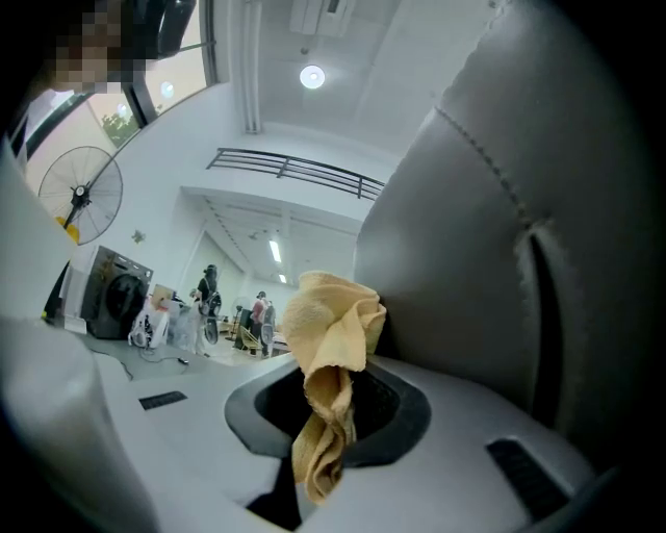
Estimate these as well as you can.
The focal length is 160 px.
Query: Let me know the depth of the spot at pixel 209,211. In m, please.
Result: Roughly 2.895 metres.
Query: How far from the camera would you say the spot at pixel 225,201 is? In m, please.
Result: Roughly 2.630 metres.
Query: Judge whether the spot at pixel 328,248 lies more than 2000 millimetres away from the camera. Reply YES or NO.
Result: YES.
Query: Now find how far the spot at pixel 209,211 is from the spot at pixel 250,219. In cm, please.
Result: Roughly 101.4 centimetres.
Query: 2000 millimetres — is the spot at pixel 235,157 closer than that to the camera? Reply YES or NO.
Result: NO.
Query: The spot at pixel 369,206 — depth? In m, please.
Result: Roughly 2.460 metres.
